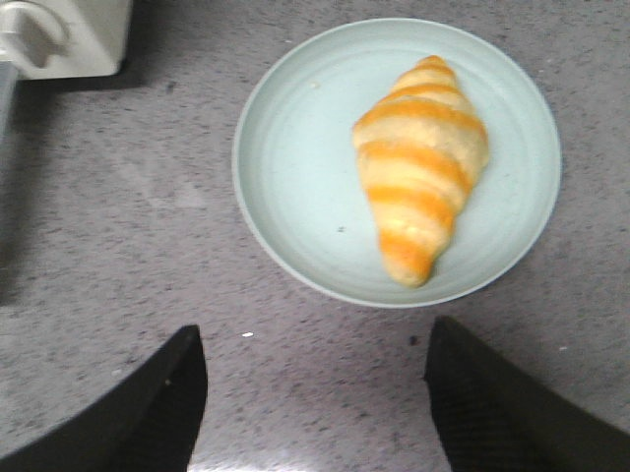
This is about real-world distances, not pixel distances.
Distance of the point at (x=549, y=160) relative to the point at (x=302, y=275)?
Answer: 16.7 cm
What's the distance from my viewpoint to the point at (x=423, y=64)?
Answer: 31.7 cm
What depth does the camera see the point at (x=220, y=236) at?
Answer: 31.5 cm
How far is the point at (x=90, y=239) from me, looking through this camera?
Answer: 31.8 cm
What is the distance between the camera and the point at (x=302, y=275)?
Answer: 27.7 cm
Tell me the distance between the camera and the point at (x=49, y=213).
Answer: 32.6 cm
What's the depth of the point at (x=368, y=26) in this frame?
Answer: 33.6 cm
Between the point at (x=90, y=239) and the point at (x=423, y=64), what's the distance?
Answer: 24.7 cm
